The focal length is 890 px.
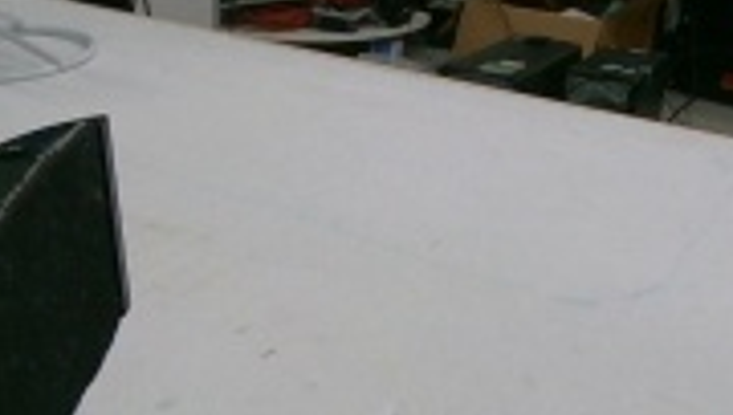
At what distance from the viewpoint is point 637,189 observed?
14.45 inches

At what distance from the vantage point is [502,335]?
0.26 metres

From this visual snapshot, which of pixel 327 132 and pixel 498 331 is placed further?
pixel 327 132

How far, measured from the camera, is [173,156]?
38.9 cm

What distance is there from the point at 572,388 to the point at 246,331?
0.302 feet

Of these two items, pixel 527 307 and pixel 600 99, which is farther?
pixel 600 99

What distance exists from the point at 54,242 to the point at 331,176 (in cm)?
28.9

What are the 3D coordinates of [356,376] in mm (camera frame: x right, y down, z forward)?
(-2, 44, 240)

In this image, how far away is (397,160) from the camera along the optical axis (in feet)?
1.29

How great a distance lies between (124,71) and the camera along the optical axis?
521 millimetres

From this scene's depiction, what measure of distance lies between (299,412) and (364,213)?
0.12 m

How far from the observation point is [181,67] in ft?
1.74

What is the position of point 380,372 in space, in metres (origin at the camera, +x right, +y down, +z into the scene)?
(0.004, 0.043, 0.242)

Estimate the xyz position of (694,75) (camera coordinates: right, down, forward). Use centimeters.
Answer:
(105.6, -42.7, 278.2)

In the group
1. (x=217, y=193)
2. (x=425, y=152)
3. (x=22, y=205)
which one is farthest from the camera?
(x=425, y=152)

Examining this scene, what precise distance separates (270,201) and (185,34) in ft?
0.98

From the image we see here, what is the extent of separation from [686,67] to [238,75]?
2548 millimetres

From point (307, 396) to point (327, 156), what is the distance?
0.18 metres

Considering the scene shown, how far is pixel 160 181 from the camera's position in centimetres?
36.3

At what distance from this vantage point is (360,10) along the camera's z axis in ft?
9.96

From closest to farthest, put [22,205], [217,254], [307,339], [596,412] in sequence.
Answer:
[22,205], [596,412], [307,339], [217,254]

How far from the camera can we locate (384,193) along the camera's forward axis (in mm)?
357

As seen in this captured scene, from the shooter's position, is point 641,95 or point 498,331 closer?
point 498,331
